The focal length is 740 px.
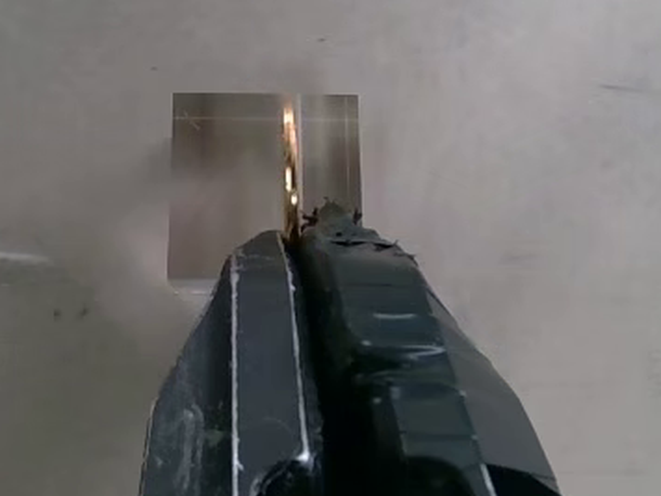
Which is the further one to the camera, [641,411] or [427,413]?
[641,411]

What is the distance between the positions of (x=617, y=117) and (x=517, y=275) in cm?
3.5

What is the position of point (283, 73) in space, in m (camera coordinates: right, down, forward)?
(-0.008, -0.030, 0.125)

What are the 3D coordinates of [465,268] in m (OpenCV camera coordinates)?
(0.022, 0.003, 0.125)

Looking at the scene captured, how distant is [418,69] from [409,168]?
18 millimetres

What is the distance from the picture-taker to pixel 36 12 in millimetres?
118

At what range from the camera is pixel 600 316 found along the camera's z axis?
12.8cm

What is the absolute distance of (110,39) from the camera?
0.392 feet

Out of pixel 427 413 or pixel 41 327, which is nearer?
pixel 427 413

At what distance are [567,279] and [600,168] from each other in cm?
2.1

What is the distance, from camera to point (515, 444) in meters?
0.064

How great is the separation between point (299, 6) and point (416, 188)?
0.038 metres

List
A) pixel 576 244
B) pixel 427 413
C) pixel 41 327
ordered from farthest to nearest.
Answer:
pixel 576 244
pixel 41 327
pixel 427 413

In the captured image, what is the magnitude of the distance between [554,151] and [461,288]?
3.0 centimetres

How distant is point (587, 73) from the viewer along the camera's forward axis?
13.7 centimetres

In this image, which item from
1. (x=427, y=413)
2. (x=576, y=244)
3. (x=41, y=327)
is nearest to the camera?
(x=427, y=413)

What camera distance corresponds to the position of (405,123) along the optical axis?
12.7cm

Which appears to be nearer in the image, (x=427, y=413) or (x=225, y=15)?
(x=427, y=413)

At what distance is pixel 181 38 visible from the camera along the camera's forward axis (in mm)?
122

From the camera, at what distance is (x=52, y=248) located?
4.38 inches

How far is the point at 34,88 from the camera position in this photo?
0.115m

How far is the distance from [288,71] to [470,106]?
3.2 cm

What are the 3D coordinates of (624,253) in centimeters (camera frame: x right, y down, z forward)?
(4.9, 0.1, 13.1)
